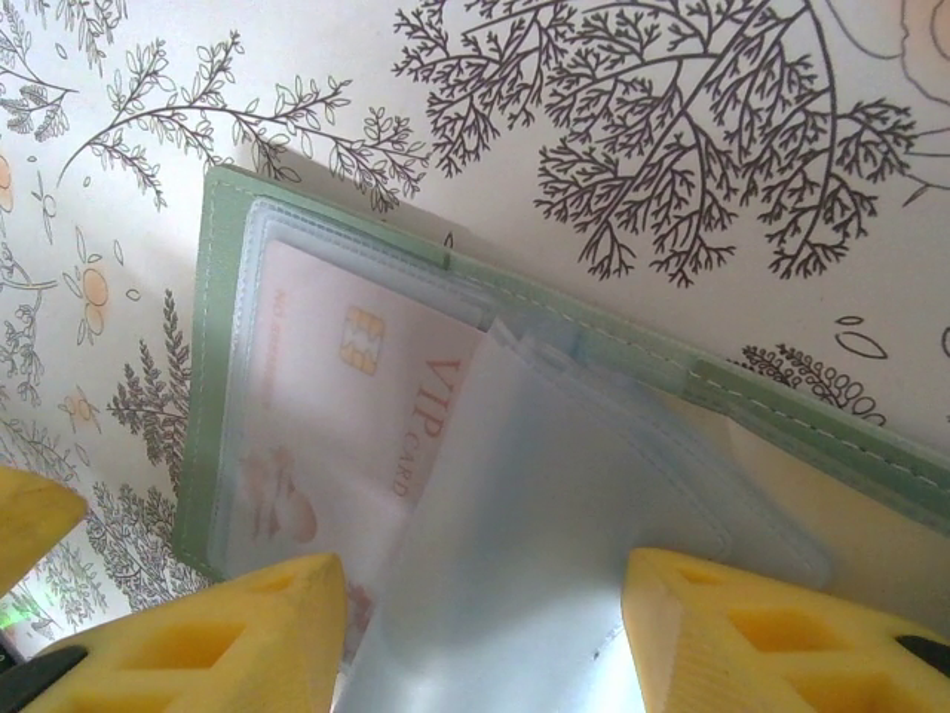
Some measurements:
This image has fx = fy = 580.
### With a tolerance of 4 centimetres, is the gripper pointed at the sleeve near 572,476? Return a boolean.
True

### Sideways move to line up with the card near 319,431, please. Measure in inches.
1.3 inches to the left.

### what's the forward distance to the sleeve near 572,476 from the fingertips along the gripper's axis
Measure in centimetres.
I'd say 0.6 centimetres.

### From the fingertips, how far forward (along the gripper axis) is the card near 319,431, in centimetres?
It's 3.1 centimetres.

